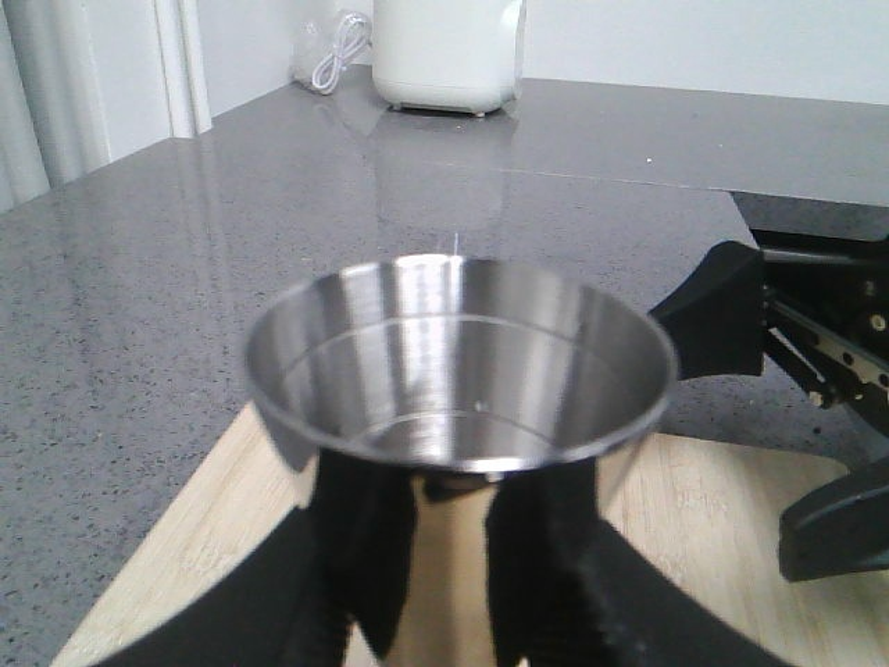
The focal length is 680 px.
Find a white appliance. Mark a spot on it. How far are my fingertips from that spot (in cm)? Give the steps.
Where the fingertips would meet: pixel (442, 500), depth ≈ 11.6 cm
White appliance: pixel (446, 54), depth ≈ 90.8 cm
Forward = object depth - fingertip depth = 90.8 - 11.6 = 79.2 cm
Right of the fingertips ≈ 0.2 cm
Down from the fingertips ≈ -36.4 cm
Distance = √(forward² + right² + down²) = √(79.2² + 0.2² + (-36.4)²) = 87.2 cm
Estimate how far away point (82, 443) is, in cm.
32.1
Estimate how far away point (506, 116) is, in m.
0.984
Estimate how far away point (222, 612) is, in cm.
6.9
